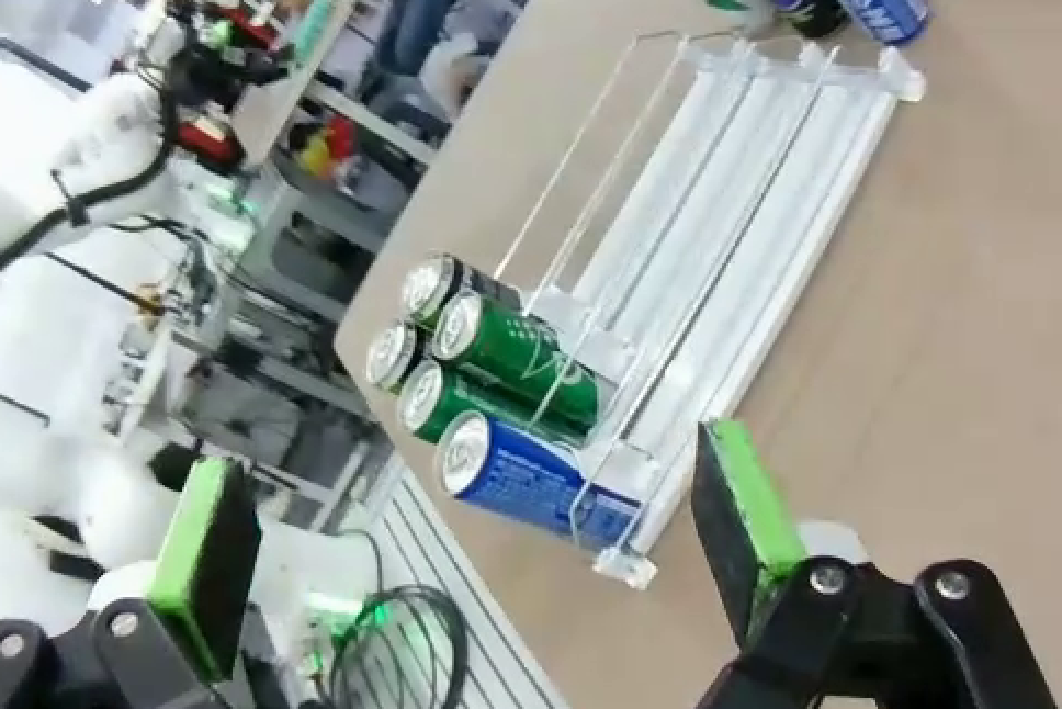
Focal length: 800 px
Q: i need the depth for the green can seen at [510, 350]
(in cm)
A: 51.3 cm
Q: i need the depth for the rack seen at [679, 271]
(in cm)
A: 58.2 cm
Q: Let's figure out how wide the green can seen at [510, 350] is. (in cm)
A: 5.4 cm
